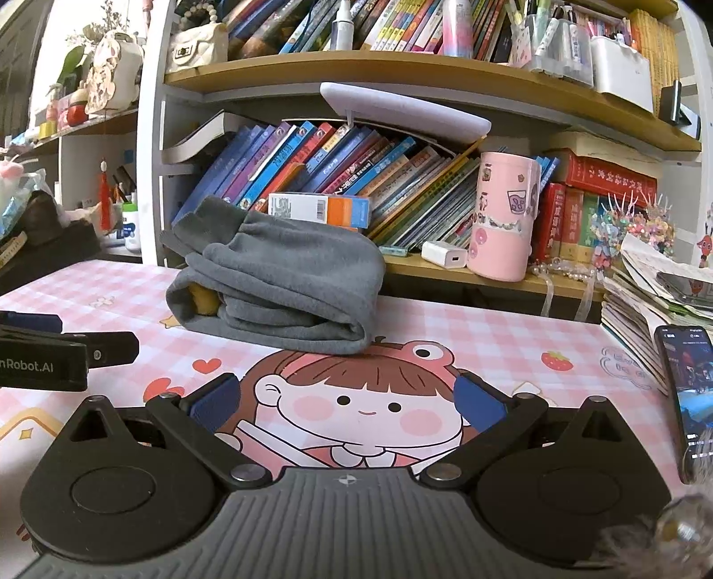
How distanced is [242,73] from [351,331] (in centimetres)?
42.0

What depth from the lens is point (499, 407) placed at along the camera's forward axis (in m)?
0.092

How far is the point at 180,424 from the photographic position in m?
0.069

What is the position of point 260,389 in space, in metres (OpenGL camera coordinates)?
(-0.063, -0.068, -0.233)

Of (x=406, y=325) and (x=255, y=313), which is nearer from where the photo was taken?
(x=255, y=313)

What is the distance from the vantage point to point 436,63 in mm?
330

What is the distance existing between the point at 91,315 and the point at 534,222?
2.030 feet

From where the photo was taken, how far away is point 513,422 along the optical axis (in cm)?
7.1

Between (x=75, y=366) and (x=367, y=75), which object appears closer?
(x=75, y=366)

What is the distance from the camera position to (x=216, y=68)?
0.381m

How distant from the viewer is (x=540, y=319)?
14.95 inches

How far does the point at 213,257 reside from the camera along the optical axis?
280 millimetres

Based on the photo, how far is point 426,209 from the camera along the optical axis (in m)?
0.465

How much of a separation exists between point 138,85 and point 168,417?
63.9cm

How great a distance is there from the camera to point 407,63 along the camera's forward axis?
0.346 metres

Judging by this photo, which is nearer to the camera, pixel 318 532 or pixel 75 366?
pixel 318 532

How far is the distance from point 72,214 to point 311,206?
586 millimetres

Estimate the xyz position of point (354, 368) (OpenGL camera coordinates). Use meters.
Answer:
(0.007, -0.059, -0.268)

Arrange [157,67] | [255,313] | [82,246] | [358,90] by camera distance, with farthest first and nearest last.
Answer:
[82,246] > [157,67] > [358,90] > [255,313]

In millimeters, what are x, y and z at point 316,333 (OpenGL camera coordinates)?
(-25, -32, -286)

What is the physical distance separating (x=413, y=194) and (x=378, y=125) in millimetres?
113

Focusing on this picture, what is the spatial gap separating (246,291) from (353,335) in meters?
0.098

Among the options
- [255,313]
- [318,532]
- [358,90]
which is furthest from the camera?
[358,90]
